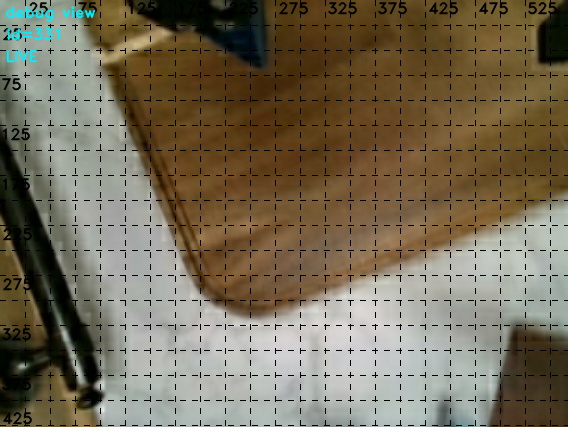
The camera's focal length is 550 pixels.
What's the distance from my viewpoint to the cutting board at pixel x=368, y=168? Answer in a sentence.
The depth at the cutting board at pixel x=368, y=168 is 402 mm.
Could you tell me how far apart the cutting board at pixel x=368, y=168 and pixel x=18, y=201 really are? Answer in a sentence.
The real-world distance between the cutting board at pixel x=368, y=168 and pixel x=18, y=201 is approximately 236 mm.
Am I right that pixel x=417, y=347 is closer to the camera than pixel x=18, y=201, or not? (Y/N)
N
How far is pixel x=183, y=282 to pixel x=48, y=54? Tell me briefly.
The straight-line distance between pixel x=183, y=282 and pixel x=48, y=54 is 209 mm.
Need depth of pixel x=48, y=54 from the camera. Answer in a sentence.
Relative to the camera, pixel x=48, y=54 sits at a depth of 436 mm.
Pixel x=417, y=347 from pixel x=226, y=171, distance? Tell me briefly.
The straight-line distance between pixel x=417, y=347 and pixel x=226, y=171 is 193 mm.
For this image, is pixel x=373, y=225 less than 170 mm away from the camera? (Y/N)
N
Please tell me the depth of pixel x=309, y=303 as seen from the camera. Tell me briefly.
The distance between the lens and pixel x=309, y=303 is 401 mm.
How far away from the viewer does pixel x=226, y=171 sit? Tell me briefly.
The depth at pixel x=226, y=171 is 409 mm.
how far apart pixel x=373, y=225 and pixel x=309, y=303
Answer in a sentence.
A straight line from pixel x=373, y=225 to pixel x=309, y=303 would be 74 mm long.
